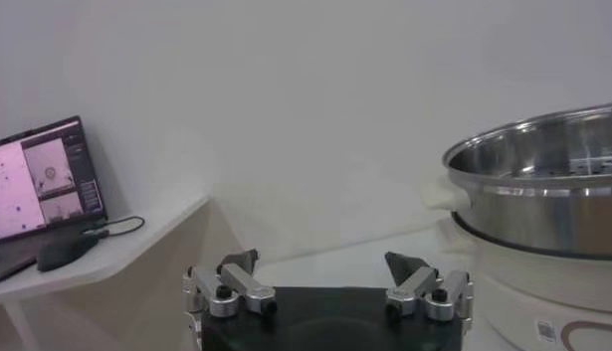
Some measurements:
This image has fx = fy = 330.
[request] What is the distance between the camera and the surface at (414, 250) (millimeters)? Use a full sentence.
[reply] From the viewpoint of this photo, the surface at (414, 250) is 658 millimeters away.
[request] How far into the scene is the surface at (412, 207), counting from the camera (millimeters)? Use a full sentence.
[reply] The camera is separated from the surface at (412, 207) by 724 millimeters.
[request] Judging from the image, how far is the surface at (448, 33) from the surface at (412, 207) (millimeters)? Use a full sentence.
[reply] The Euclidean distance from the surface at (448, 33) to the surface at (412, 207) measures 364 millimeters.
[request] Which is the more faraway one, the surface at (505, 250) or the surface at (226, 34)? Use a full sentence.
[reply] Between the surface at (226, 34) and the surface at (505, 250), the one that lies farther from the camera is the surface at (226, 34).
[request] Which has the larger depth value, the surface at (448, 33) or the surface at (70, 84)? Use a full sentence.
[reply] Given the surface at (448, 33) and the surface at (70, 84), the farther one from the lens is the surface at (70, 84).
